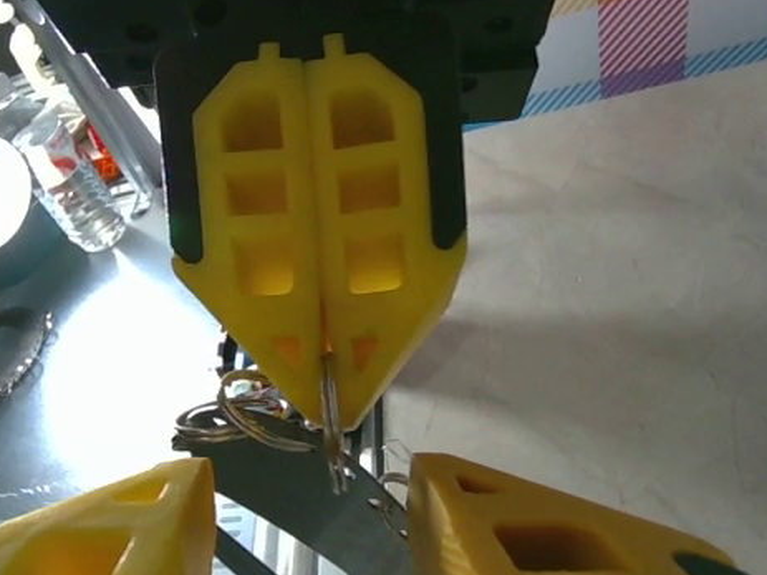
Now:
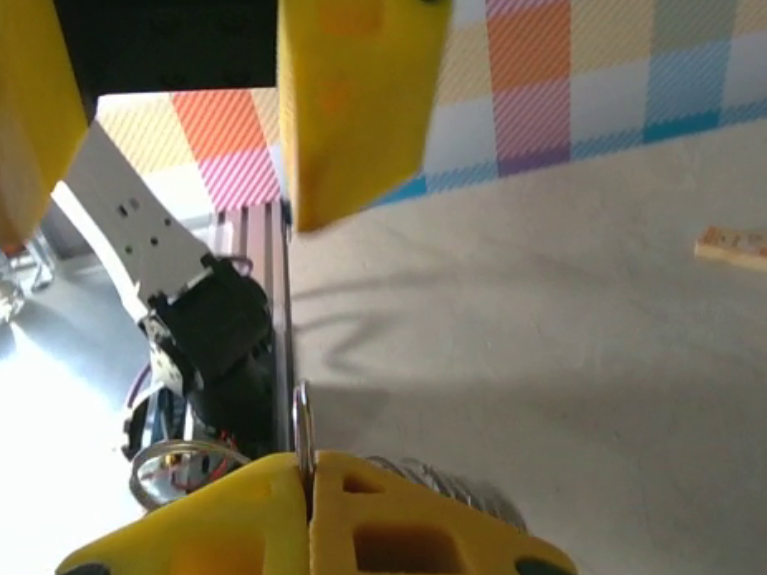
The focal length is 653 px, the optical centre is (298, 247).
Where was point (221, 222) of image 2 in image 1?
hidden
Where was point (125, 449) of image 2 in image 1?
[219, 370]
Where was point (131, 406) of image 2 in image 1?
[224, 331]
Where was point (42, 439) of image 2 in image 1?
[145, 358]
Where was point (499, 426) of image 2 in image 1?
[585, 362]
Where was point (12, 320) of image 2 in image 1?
[114, 246]
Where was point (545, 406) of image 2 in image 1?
[636, 344]
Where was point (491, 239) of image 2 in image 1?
[588, 166]
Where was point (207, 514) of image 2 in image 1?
on the gripper
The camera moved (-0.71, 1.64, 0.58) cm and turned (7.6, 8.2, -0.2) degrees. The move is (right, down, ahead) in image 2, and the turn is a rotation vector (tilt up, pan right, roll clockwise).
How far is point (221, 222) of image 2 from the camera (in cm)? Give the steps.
Match in image 1: hidden, so can't triangulate
Depth ≈ 79.3 cm
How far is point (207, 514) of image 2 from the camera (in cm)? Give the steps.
Match in image 1: it moves with the camera, so can't triangulate
Depth ≈ 7.3 cm
